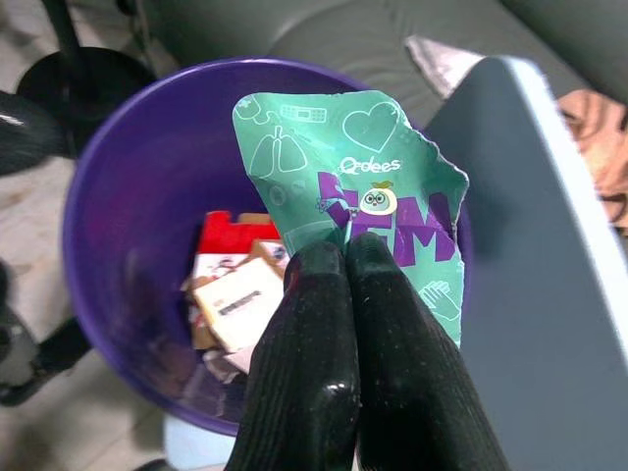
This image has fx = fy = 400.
1. Which one is closer up, pixel column 295, row 22 or the green snack wrapper located at column 339, row 167?
The green snack wrapper located at column 339, row 167
2. Depth of pixel column 95, row 415 from the viewer, in cm?
About 68.4 centimetres
3. closer to camera: pixel column 261, row 275 or pixel column 292, row 160?
Pixel column 292, row 160
4. Is pixel column 428, row 227 nearer the camera than pixel column 242, row 325 is?
Yes
